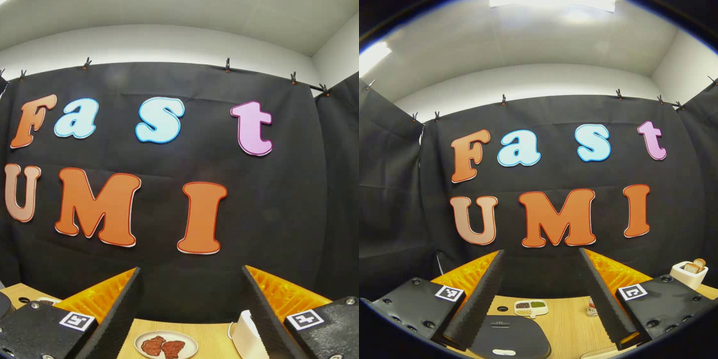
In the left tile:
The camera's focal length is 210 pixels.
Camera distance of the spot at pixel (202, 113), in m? 0.840 meters
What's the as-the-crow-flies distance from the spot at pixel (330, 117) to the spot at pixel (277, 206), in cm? 57.9 centimeters
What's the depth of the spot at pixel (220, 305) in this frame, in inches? 27.2 inches
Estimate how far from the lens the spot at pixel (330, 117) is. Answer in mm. 758 millimeters
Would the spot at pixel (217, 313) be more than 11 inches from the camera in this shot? yes
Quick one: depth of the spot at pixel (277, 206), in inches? 30.1 inches
